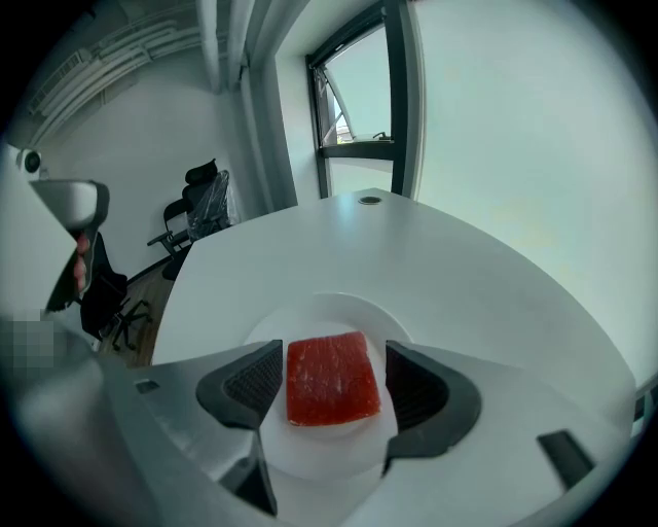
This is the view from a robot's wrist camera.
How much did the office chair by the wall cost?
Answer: I can't tell what the chair cost from this photo.
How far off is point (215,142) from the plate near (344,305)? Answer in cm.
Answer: Straight-line distance, the plate near (344,305) to point (215,142): 246.4 cm.
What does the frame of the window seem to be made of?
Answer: The dark window frame seems to be made of metal.
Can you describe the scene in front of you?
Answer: A red block that looks like raw meat sits on a white plate on a white table, between the two dark jaws of a gripper. Behind the table are black office chairs, pale walls and an open window. On the left, part of a hand can be seen by a grey and black device.
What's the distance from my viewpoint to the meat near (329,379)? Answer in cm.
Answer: The distance from the camera to the meat near (329,379) is 9.3 cm.
